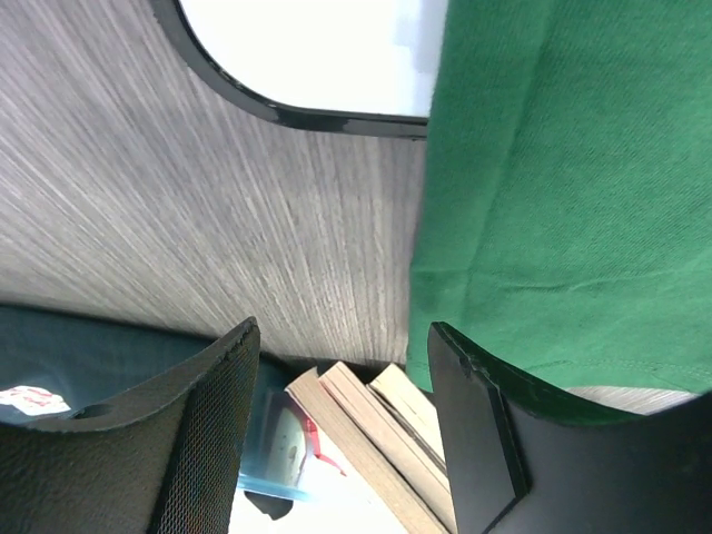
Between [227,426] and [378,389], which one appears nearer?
[227,426]

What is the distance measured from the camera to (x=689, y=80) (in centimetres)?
7.0

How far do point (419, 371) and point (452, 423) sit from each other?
77 mm

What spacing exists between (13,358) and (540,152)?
28.9 centimetres

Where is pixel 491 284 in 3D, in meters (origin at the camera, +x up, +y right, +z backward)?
(-0.005, 0.043, -0.142)

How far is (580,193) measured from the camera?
0.317 ft

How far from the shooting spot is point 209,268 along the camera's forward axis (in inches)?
7.27

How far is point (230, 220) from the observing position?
0.488ft

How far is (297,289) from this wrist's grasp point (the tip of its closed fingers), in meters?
0.047

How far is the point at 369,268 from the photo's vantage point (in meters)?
0.163

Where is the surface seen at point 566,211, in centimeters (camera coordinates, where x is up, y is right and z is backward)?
(1.4, 5.0, -10.4)

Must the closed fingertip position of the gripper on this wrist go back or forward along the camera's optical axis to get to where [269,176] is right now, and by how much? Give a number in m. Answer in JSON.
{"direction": "back", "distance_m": 0.025}

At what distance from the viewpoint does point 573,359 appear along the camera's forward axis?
17.5 centimetres

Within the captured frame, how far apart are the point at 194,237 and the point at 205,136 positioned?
0.191 feet

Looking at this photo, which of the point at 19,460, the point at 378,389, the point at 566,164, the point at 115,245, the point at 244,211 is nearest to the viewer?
the point at 19,460

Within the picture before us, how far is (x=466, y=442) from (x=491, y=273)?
55mm

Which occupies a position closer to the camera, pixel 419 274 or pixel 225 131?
pixel 225 131

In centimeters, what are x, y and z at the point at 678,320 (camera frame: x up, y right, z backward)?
(-1.7, 10.6, -14.3)

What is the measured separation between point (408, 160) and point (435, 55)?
0.034 metres

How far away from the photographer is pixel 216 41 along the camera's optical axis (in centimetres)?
8.3

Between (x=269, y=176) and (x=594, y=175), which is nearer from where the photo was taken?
(x=594, y=175)

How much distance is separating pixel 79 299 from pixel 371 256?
190 mm

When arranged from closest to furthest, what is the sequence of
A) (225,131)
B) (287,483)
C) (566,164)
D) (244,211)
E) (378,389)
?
1. (566,164)
2. (225,131)
3. (244,211)
4. (378,389)
5. (287,483)

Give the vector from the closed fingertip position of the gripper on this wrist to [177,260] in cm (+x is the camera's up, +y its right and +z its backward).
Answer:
(2.2, -7.2, -3.4)

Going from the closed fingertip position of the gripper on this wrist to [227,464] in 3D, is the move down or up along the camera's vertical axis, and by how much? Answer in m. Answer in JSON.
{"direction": "down", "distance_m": 0.029}

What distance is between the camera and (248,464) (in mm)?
238

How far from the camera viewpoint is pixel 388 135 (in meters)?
0.096
